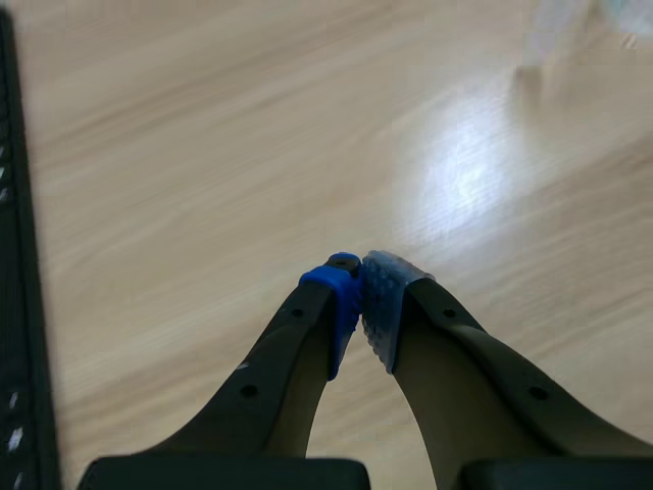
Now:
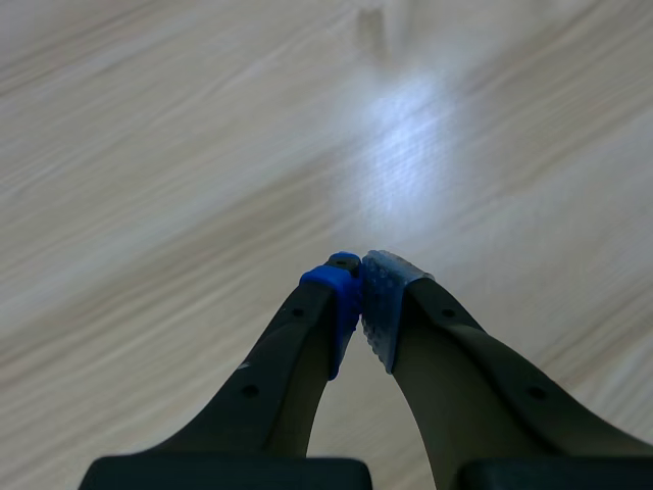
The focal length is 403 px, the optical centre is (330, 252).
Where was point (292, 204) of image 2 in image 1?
hidden
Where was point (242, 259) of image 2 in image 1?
hidden
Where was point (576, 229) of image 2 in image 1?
out of view
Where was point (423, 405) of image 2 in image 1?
on the gripper
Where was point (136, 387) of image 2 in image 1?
hidden
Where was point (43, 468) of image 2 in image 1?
out of view
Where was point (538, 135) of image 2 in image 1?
out of view
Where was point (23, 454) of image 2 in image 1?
out of view
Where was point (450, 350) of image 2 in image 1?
on the gripper
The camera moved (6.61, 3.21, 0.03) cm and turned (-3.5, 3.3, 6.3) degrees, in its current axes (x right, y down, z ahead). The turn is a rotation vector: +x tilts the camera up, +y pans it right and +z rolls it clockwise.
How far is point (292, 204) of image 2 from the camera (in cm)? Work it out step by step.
Same point in image 1: hidden, so can't triangulate
Depth ≈ 22.6 cm
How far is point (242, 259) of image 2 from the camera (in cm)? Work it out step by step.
Same point in image 1: hidden, so can't triangulate
Depth ≈ 21.9 cm
